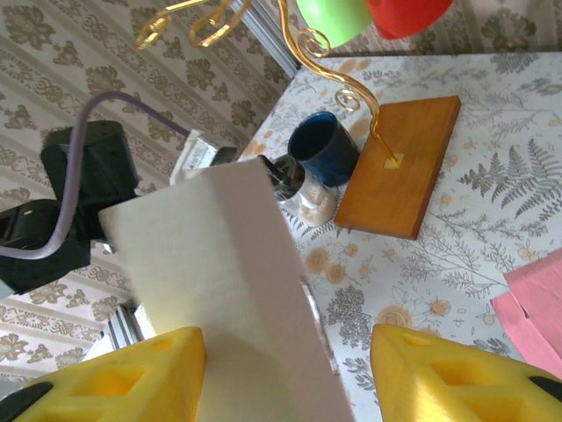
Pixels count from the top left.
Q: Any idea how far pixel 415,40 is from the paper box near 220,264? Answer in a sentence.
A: The estimated distance from the paper box near 220,264 to pixel 415,40 is 61.3 centimeters.
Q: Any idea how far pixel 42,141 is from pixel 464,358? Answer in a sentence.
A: The estimated distance from pixel 464,358 to pixel 42,141 is 75.3 centimeters.
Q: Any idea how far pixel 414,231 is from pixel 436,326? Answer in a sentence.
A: The estimated distance from pixel 436,326 to pixel 414,231 is 11.2 centimeters.
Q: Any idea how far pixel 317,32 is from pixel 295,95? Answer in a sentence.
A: The estimated distance from pixel 295,95 to pixel 317,32 is 42.7 centimeters.
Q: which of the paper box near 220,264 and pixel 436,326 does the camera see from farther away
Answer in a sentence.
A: As for the paper box near 220,264 and pixel 436,326, the farther away is pixel 436,326.
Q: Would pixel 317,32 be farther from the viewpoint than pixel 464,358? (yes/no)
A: yes
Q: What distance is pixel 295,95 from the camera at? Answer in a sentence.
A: Pixel 295,95 is at a depth of 75.8 centimeters.
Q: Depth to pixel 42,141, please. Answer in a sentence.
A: The estimated depth of pixel 42,141 from the camera is 62.6 centimeters.
